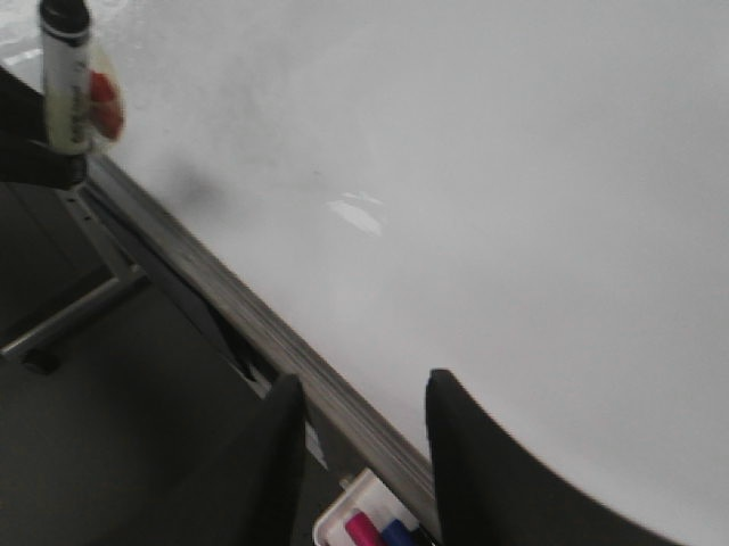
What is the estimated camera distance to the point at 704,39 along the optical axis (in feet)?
0.598

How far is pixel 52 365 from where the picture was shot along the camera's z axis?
4.125ft

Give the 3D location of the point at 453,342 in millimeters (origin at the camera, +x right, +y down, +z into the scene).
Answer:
(35, 33, 227)

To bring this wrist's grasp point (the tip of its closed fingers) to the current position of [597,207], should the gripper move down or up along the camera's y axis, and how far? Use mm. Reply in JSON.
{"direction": "up", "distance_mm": 51}

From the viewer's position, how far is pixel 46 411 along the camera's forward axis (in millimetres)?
1193

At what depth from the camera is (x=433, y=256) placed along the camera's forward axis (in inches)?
9.13

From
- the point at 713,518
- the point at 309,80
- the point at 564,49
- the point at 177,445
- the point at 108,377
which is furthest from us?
the point at 108,377

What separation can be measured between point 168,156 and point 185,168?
17mm

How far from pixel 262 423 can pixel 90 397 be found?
1289mm

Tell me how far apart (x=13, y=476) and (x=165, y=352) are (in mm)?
364

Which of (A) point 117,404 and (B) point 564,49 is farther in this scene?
(A) point 117,404

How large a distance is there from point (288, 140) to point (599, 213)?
0.486 feet

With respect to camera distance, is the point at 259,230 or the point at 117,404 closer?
the point at 259,230

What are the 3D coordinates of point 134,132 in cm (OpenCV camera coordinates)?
(-14.0, -7.7, 33.7)

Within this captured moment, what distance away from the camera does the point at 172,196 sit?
315 mm

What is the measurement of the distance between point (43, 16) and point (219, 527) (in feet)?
0.573

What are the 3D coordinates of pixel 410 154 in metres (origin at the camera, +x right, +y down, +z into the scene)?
(0.018, -0.046, 0.237)

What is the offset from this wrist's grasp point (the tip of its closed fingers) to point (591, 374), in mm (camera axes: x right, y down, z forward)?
(78, 8, 80)

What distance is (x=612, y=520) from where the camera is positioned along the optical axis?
0.209 ft

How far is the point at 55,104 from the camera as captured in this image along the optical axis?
0.699 ft

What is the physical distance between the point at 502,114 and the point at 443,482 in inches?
6.27

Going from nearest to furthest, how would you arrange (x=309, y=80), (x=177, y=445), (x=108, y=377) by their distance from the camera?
(x=309, y=80) < (x=177, y=445) < (x=108, y=377)

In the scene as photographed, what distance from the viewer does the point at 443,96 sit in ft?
0.755

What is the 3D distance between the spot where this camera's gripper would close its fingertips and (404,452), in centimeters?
13.2

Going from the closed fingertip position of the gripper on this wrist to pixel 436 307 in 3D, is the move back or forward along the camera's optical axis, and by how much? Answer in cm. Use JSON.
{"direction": "forward", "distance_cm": 11.5}

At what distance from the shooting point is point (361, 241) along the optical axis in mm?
251
